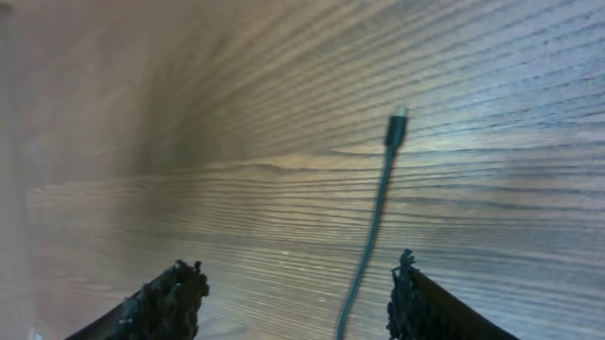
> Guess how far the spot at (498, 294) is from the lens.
181 mm
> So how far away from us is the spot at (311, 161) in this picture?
248 mm
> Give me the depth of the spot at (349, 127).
228 mm
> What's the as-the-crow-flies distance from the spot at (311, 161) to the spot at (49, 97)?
575 mm
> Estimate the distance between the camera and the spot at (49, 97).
557 mm
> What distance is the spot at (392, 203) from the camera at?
213 mm
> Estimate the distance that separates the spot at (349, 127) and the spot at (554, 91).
119 mm
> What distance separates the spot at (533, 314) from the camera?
172 mm
